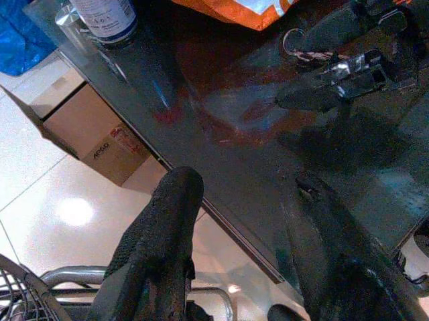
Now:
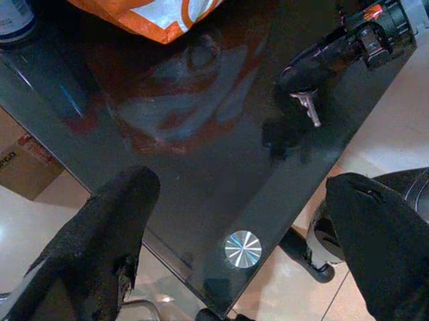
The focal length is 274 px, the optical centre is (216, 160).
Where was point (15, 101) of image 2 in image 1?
[119, 96]
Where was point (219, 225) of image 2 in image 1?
hidden
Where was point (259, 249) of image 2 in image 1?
hidden
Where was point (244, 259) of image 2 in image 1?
hidden
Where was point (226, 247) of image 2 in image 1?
hidden
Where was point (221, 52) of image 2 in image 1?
hidden
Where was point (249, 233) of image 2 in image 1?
hidden
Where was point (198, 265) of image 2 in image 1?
hidden
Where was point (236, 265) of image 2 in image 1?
hidden
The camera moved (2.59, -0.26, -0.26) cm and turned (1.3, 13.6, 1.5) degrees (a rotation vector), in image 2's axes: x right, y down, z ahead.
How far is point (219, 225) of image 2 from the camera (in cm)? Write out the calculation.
Same point in image 1: hidden, so can't triangulate
Depth ≈ 22.3 cm
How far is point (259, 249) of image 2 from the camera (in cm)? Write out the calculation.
Same point in image 1: hidden, so can't triangulate
Depth ≈ 21.4 cm
